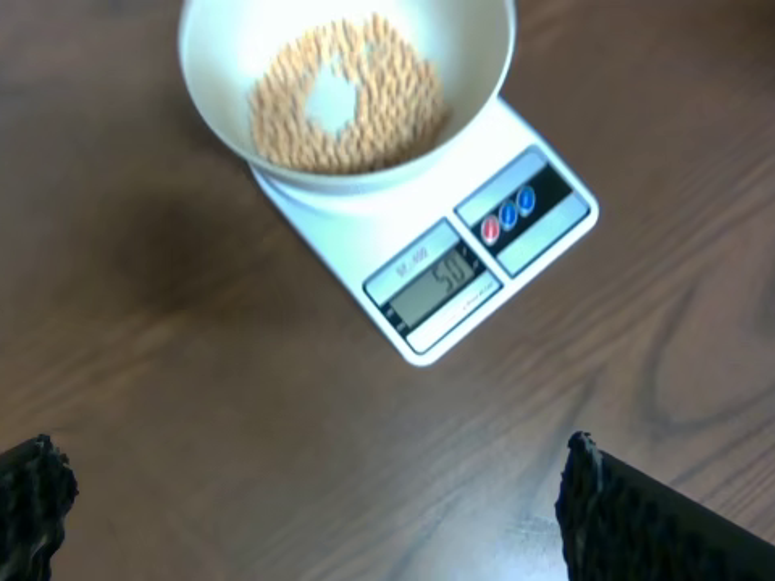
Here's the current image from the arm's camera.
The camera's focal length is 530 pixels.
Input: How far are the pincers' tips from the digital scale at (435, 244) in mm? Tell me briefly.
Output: Distance from the fingertips to the digital scale: 246 millimeters.
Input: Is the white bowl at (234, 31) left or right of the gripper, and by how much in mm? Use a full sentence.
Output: The sideways correction needed to align the end effector with the white bowl is 50 millimeters left.
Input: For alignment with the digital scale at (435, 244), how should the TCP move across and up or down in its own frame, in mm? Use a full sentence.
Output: It's 71 millimeters right and 44 millimeters down in the gripper's frame.
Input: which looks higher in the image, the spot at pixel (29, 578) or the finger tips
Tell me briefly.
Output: The finger tips are higher in the image.
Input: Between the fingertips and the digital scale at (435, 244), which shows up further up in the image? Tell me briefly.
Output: The digital scale at (435, 244) is further up in the image.
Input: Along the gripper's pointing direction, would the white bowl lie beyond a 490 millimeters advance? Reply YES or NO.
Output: NO
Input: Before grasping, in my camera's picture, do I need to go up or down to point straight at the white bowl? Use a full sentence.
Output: In the wrist camera image, pointing straight at the white bowl requires the gripper to move up.
